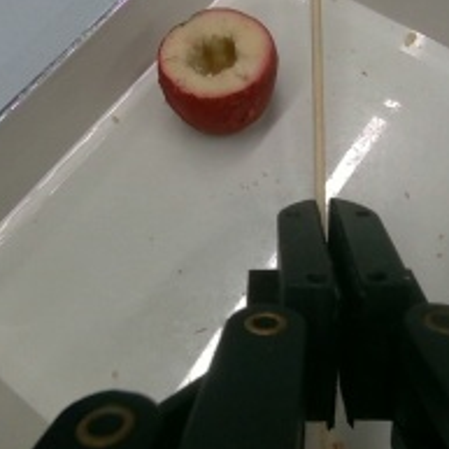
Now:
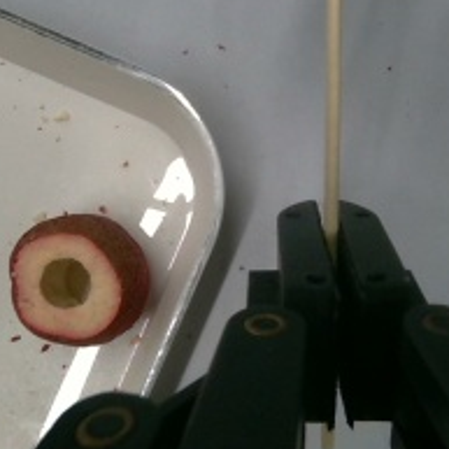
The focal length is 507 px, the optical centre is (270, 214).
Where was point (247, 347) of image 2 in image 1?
on the gripper
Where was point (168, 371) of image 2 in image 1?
out of view
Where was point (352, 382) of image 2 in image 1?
on the gripper
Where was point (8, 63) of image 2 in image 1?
out of view
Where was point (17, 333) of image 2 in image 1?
out of view
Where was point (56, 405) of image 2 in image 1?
out of view
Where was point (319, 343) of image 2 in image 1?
on the gripper
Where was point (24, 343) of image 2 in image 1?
out of view
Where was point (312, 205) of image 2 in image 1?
on the gripper
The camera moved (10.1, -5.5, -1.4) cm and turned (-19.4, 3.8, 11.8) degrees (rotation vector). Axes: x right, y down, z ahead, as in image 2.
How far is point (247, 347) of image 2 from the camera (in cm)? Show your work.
Match in image 1: it moves with the camera, so can't triangulate
Depth by eye ≈ 6.5 cm
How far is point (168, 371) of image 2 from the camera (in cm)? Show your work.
Match in image 1: out of view, so can't triangulate
Depth by eye ≈ 13.1 cm
